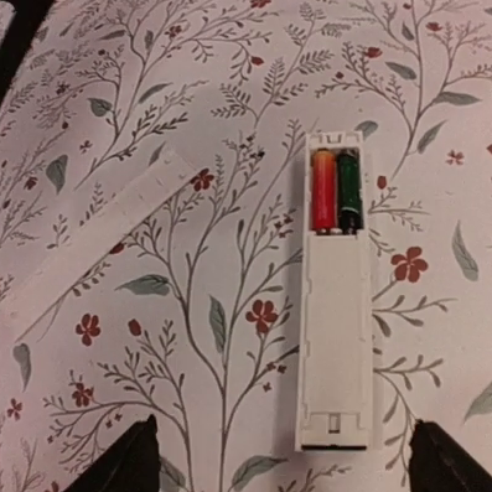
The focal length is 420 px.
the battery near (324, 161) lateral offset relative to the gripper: right by 1.9 cm
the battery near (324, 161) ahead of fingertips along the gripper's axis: 13.4 cm
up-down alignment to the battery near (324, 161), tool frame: up by 3.0 cm
